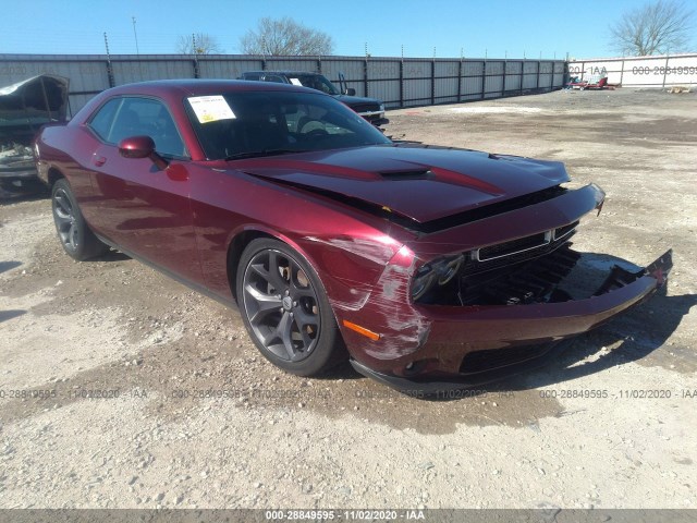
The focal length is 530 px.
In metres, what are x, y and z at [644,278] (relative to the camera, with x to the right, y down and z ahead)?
(1.61, 0.09, 2.91)

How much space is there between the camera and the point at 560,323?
242cm

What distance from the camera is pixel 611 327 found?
3.32 meters

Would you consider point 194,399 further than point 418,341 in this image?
Yes

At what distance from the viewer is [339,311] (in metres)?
2.46

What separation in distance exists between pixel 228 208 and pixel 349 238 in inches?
34.5

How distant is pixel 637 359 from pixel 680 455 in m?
0.83

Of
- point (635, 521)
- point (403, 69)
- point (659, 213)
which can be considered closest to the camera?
point (635, 521)

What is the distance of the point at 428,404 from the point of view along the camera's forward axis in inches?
105

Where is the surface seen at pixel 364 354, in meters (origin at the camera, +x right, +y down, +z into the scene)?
(0.07, 0.43, 2.47)

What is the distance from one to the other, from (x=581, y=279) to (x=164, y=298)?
10.3ft

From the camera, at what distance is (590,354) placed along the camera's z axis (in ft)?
9.98

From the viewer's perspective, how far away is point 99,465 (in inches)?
90.4

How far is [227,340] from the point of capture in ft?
11.1

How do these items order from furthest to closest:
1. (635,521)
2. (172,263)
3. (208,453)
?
(172,263) > (208,453) > (635,521)

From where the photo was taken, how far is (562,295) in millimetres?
2893

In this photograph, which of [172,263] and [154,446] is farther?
[172,263]

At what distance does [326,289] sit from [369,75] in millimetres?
27254

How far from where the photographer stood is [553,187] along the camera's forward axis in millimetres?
3037

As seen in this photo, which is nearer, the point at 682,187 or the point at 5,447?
the point at 5,447

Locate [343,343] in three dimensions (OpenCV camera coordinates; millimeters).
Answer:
(-24, 405, 2633)

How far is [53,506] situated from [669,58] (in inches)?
2197

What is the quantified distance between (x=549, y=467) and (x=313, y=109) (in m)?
2.81
